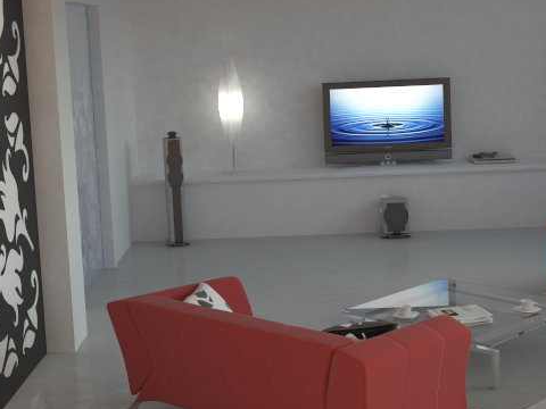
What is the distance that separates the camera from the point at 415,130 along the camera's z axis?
10802 millimetres

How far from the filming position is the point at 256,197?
10.6 m

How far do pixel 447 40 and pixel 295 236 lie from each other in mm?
2698

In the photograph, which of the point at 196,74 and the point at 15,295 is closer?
the point at 15,295

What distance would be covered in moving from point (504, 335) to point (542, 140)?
538 centimetres

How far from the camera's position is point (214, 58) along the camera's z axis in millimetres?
10967

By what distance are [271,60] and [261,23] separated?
423mm

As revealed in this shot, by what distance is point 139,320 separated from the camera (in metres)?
5.49

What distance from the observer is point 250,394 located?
5.08m

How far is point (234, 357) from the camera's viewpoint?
505 cm

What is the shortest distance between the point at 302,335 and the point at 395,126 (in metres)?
6.31

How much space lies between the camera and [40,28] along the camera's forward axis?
22.0 ft

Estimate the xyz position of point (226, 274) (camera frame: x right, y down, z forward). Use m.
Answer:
(-0.42, 0.63, 9.12)

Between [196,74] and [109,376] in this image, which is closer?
[109,376]

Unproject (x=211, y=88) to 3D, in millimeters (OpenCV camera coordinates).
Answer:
(-682, -1282, 11022)

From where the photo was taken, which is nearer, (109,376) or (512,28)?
(109,376)

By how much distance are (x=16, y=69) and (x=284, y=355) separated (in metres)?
2.90

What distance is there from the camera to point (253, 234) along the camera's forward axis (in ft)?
35.0

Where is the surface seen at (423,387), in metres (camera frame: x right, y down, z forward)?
(0.72, 0.88, 4.92)

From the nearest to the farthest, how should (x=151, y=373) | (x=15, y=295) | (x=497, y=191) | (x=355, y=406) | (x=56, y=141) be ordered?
(x=355, y=406) < (x=151, y=373) < (x=15, y=295) < (x=56, y=141) < (x=497, y=191)

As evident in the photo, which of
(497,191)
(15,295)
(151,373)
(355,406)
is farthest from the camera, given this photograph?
(497,191)

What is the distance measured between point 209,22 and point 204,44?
0.84 ft

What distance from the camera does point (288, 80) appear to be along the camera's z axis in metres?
11.0
